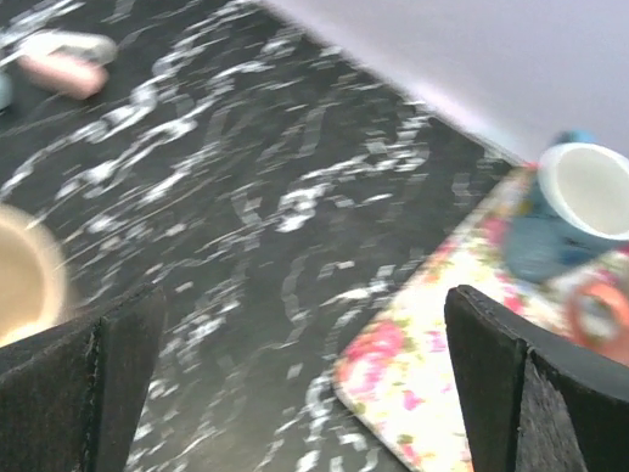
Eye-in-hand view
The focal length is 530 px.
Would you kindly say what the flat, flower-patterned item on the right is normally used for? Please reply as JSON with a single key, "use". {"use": "holding or carrying dishes, drinks and food"}
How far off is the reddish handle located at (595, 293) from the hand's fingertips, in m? 0.300
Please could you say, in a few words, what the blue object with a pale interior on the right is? A blue mug
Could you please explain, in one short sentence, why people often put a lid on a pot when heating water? A lid keeps heat in, so the water boils faster.
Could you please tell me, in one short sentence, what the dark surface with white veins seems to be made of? It seems to be made of black marble or a material patterned to look like it.
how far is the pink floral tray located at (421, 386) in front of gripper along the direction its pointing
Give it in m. 0.078
